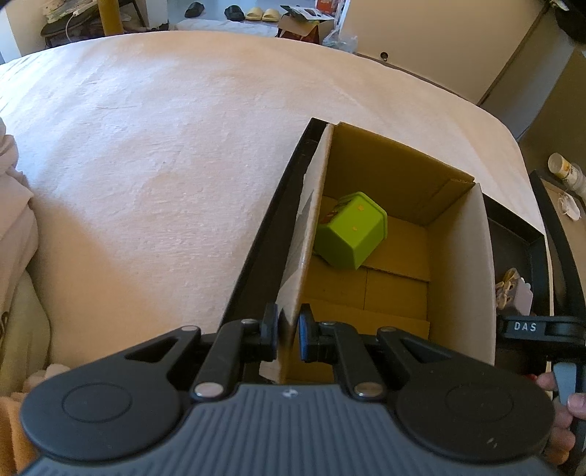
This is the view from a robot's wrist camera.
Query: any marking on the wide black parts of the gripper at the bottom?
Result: Each one has a faint round outline on it.
Query: Of the two, pixel (70,179) and pixel (449,410), which is closest to the camera?
Result: pixel (449,410)
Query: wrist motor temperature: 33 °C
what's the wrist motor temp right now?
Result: The wrist motor is at 33 °C.
Query: Tell me which of pixel (176,245) and pixel (300,180) is more distant from the lens.
Result: pixel (300,180)
Query: Which is at a greater distance from the camera, the point at (164,164) or the open cardboard box at (461,275)?
Result: the point at (164,164)
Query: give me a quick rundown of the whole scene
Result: The gripper's black fingers are in front of an open cardboard box with a green faceted object inside. The box sits on something flat and black, on a large pale surface. A hand is visible at the lower right, and some footwear is on the floor at the top.
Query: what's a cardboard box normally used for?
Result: Storing or shipping things
